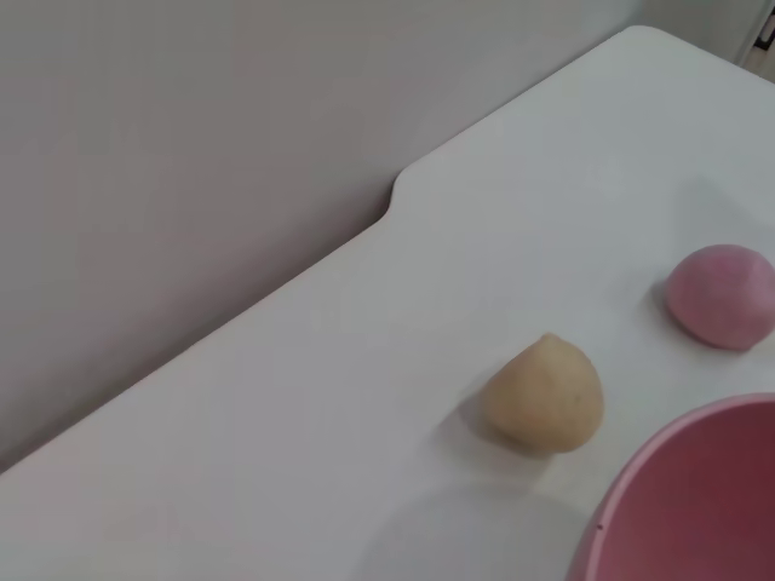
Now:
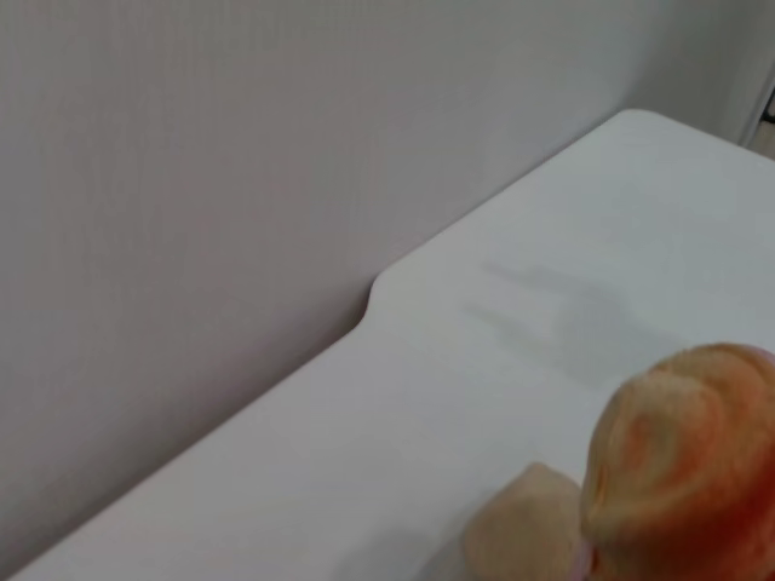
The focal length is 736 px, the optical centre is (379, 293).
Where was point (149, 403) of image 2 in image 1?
[203, 275]
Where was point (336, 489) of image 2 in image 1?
[368, 355]
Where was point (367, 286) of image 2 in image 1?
[390, 182]
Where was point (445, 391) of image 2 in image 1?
[462, 278]
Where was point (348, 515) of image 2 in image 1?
[379, 376]
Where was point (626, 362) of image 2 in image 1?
[624, 258]
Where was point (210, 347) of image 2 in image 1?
[255, 228]
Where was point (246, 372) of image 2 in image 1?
[282, 254]
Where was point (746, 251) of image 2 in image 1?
[737, 164]
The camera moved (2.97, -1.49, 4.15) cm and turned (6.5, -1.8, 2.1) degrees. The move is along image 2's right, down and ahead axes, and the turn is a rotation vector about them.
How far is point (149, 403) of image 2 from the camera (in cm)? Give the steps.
In image 1: (203, 275)
Lens distortion: small
Corrected for the turn = (203, 275) rotated by (-6.5, 1.8, -2.1) degrees = (228, 365)
Disparity in x = 228 − 149 = 79 px
Pixels from centre = 228 − 379 = -151 px
Depth = (focal length × move right − pixels from centre × move ahead) / disparity = (736 × 2.97 − (-151) × 4.15) / 79 = (2185.92 − (-626.65)) / 79 = 2812.57 / 79 = 35.6 cm
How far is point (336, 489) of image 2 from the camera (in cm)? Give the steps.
In image 1: (368, 355)
Lens distortion: small
Corrected for the turn = (368, 355) rotated by (-6.5, 1.8, -2.1) degrees = (395, 440)
Disparity in x = 395 − 336 = 59 px
Pixels from centre = 395 − 379 = 16 px
Depth = (focal length × move right − pixels from centre × move ahead) / disparity = (736 × 2.97 − 16 × 4.15) / 59 = (2185.92 − 66.4) / 59 = 2119.52 / 59 = 35.9 cm
